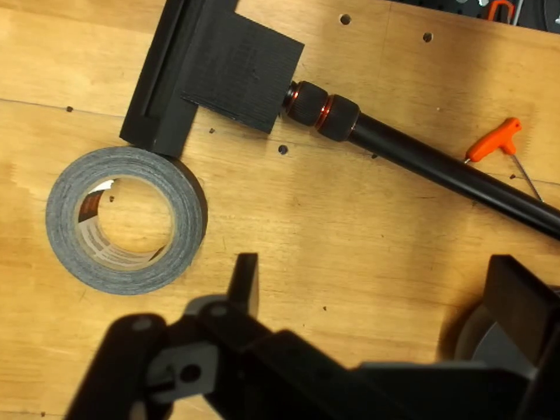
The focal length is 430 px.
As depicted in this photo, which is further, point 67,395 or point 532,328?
point 67,395

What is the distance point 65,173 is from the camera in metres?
0.355

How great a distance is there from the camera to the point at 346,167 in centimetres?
41.6

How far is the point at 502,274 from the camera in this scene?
0.478ft

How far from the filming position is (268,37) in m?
0.351

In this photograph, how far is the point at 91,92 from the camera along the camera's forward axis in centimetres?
39.1

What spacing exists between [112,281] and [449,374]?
0.332 metres

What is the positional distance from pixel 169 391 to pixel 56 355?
1.250 feet

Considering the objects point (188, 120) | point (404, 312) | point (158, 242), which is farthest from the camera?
point (404, 312)

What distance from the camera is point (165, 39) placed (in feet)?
1.145

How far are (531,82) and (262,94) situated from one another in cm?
26.9

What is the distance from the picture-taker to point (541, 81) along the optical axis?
1.363 ft

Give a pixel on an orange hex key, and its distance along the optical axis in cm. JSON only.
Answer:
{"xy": [493, 142], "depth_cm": 41.0}

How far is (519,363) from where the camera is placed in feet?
1.312

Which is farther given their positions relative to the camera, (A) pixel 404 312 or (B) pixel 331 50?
(A) pixel 404 312

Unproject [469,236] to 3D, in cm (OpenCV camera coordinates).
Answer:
(19.6, 2.7, 43.7)

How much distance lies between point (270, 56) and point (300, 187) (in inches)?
4.94

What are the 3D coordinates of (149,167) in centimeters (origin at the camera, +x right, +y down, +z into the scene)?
(-10.8, -3.5, 35.8)
